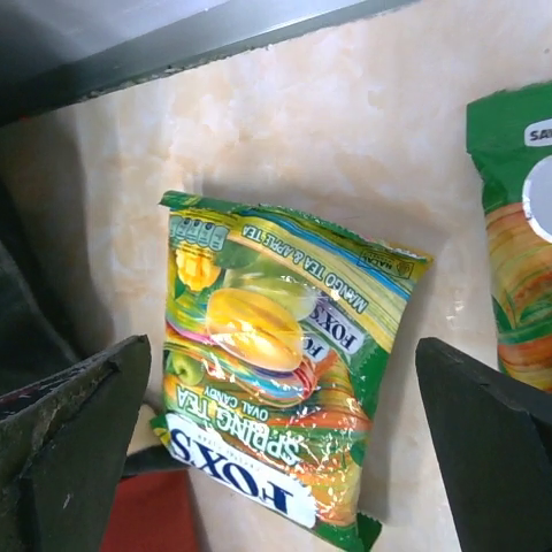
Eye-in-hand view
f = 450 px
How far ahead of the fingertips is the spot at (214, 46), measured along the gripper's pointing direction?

15.2 cm

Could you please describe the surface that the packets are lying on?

A pale beige, mottled surface.

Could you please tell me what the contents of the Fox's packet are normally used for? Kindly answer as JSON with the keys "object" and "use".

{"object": "packet of Fox's candy", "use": "eating as a sweet"}

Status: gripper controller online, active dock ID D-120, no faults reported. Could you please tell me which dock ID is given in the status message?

The active dock ID is D-120.

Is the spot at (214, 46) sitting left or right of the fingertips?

Left

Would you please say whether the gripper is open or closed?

The gripper is open.

